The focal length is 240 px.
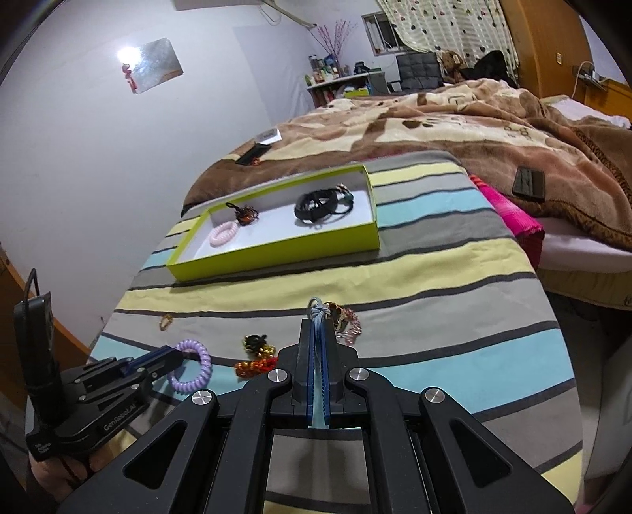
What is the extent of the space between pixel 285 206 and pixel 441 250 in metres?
0.238

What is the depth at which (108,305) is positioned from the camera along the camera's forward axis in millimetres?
1135

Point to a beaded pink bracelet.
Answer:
(350, 330)

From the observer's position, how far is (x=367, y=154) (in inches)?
23.49

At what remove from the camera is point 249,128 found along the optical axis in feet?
5.642

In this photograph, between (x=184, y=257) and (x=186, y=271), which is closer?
(x=186, y=271)

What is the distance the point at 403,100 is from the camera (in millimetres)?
968

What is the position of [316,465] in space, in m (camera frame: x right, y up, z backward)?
(0.002, -0.121, -0.111)

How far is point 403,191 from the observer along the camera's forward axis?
0.979 ft

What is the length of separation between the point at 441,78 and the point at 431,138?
6.050ft

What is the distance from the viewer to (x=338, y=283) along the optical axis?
216 mm

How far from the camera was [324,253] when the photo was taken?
0.245m

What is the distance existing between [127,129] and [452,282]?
68.18 inches

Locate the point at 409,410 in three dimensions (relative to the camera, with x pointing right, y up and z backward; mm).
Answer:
(30, -46, -63)

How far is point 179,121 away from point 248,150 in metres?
0.871

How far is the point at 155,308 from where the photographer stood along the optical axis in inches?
11.20

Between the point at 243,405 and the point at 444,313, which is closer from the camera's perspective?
the point at 243,405

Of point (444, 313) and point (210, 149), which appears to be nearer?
point (444, 313)
